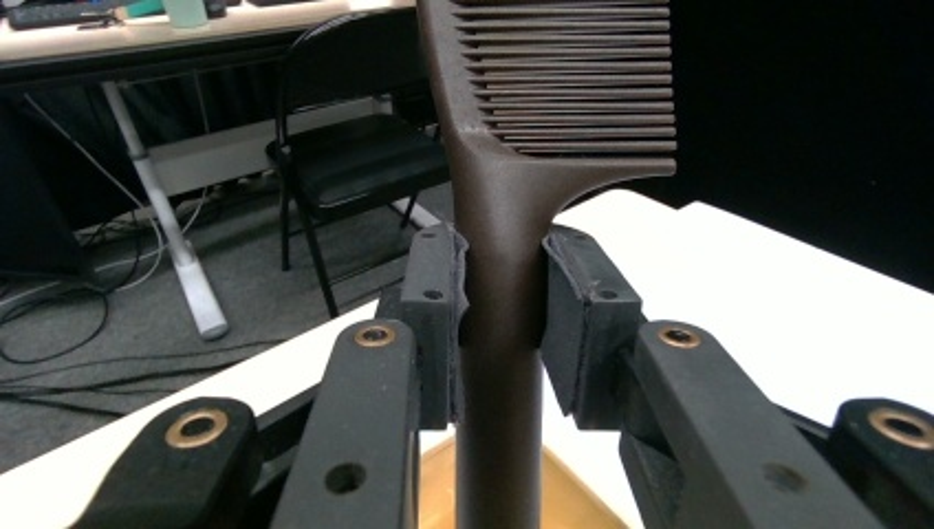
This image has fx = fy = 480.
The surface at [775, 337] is 0.0 inches above the tabletop.
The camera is 10.8 inches above the tabletop.
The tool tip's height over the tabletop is 8.1 inches.
